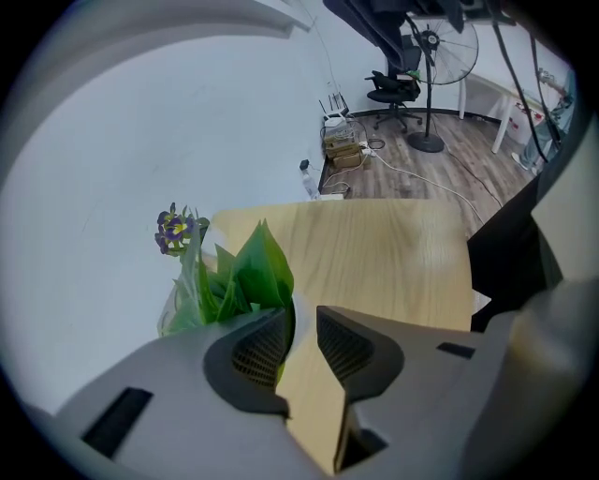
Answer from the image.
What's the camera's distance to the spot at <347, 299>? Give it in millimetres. 176 mm
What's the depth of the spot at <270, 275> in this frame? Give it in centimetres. 9.6 cm
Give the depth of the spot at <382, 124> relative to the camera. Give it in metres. 1.387 m
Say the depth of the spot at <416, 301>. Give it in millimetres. 140 mm
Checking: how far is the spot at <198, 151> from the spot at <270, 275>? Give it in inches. 19.1 in
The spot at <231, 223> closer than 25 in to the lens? yep
